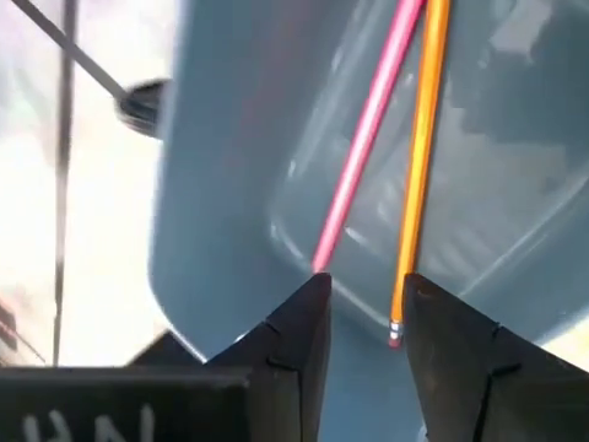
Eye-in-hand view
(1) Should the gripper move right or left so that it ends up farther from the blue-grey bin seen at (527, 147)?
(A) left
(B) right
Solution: A
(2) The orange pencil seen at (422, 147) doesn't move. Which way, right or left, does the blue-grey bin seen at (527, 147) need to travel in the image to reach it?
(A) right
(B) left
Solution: B
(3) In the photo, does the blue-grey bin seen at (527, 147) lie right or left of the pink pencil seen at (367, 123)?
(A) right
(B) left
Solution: A
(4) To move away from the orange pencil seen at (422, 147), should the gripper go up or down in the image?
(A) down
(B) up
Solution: A
